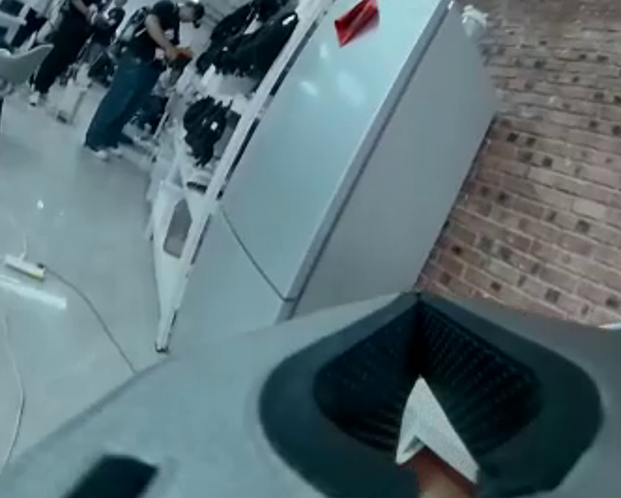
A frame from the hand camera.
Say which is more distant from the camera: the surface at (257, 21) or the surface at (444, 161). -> surface at (257, 21)
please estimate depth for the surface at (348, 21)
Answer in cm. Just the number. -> 61.9
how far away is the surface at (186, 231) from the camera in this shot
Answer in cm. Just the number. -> 153.5
